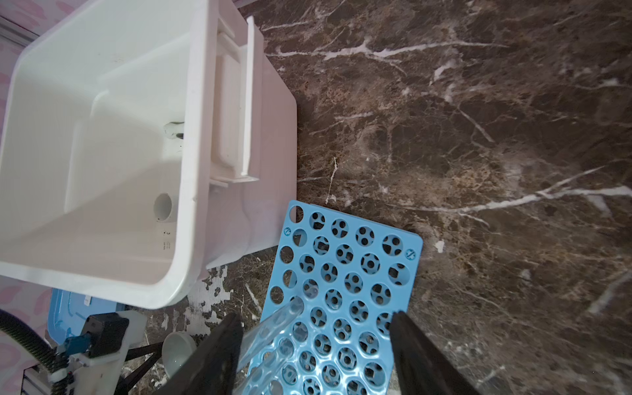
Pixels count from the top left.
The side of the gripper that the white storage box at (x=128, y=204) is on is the left.
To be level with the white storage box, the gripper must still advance 0.251 m.
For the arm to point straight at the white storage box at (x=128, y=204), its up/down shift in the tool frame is 0.079 m down.
